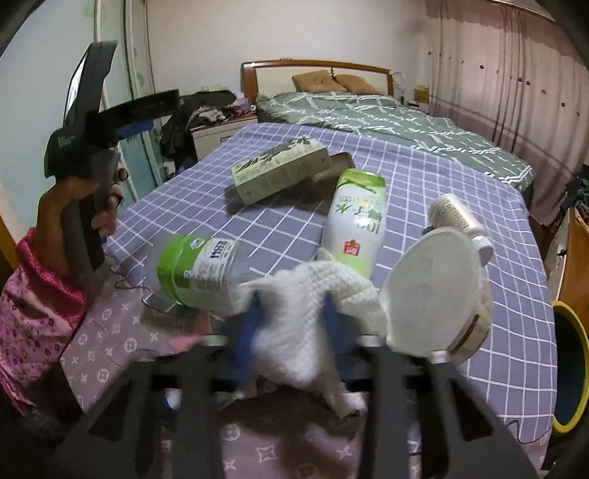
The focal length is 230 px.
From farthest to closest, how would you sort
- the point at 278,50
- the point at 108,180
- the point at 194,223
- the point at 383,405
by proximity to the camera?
the point at 278,50, the point at 194,223, the point at 108,180, the point at 383,405

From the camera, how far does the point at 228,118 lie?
5.803 ft

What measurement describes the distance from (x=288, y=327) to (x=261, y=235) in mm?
143

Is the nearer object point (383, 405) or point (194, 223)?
point (383, 405)

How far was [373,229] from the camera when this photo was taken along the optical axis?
168 mm

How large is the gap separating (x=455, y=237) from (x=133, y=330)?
9.59 inches

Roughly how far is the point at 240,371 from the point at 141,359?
0.04 metres

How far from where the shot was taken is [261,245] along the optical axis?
22.6 cm

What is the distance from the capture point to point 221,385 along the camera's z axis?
2.35 inches

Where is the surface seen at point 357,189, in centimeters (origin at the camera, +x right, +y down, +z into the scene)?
(5.7, -4.5, 19.9)

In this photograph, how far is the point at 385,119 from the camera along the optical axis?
4.683 feet

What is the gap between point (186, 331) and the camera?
0.15m

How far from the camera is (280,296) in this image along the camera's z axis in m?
0.11

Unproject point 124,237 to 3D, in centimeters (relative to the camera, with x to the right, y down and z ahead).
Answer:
(-22.1, -0.3, 24.0)

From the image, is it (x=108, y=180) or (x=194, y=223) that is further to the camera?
(x=194, y=223)

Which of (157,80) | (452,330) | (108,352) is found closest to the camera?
(452,330)

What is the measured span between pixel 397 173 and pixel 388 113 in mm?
1721

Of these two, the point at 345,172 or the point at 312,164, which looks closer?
the point at 345,172

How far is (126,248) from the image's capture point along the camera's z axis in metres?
0.23

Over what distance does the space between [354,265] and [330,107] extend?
191.3 centimetres

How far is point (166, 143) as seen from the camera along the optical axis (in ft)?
5.50

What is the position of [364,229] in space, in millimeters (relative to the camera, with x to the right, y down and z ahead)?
(53, -8, 167)

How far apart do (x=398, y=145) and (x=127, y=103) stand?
43.8 cm
